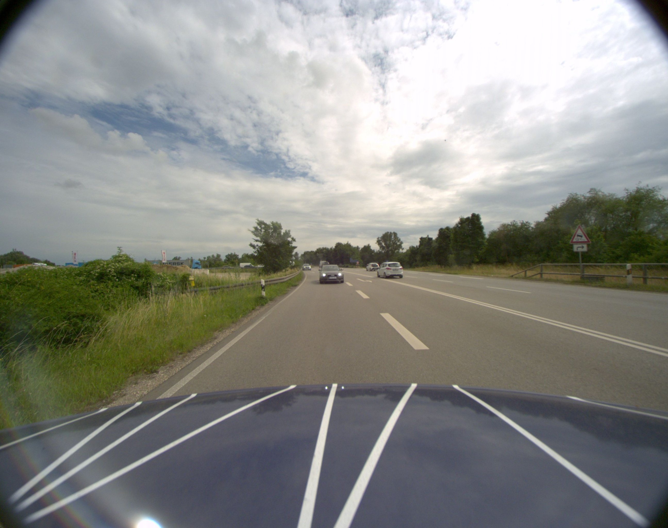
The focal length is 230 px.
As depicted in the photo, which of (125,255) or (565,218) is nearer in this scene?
(125,255)

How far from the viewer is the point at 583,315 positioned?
6558 mm

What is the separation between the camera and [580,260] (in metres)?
24.7

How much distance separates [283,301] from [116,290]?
7.78 meters

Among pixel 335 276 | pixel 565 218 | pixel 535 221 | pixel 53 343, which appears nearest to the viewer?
pixel 53 343

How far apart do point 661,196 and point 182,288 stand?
4677 cm

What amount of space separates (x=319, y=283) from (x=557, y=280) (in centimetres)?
1557

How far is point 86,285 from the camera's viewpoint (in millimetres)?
10172

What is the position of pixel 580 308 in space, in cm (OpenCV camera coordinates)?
(785, 134, 751)

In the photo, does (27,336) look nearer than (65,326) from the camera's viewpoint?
Yes

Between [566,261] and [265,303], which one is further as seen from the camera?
[566,261]

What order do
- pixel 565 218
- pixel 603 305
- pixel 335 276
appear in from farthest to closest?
pixel 565 218 > pixel 335 276 > pixel 603 305

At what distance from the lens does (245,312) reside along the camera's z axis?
7869mm

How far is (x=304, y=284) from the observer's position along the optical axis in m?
18.7

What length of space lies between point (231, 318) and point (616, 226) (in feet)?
136

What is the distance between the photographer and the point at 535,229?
3660 centimetres

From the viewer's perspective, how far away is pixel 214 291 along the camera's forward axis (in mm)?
11966

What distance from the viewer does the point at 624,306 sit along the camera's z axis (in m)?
7.54

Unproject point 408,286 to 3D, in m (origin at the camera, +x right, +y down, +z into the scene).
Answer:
(4.82, 1.30, 15.41)

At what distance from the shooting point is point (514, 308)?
780cm

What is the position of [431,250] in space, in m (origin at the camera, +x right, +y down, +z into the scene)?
(22.57, -3.65, 54.91)

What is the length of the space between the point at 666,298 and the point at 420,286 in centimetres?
939

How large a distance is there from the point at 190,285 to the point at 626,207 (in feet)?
144
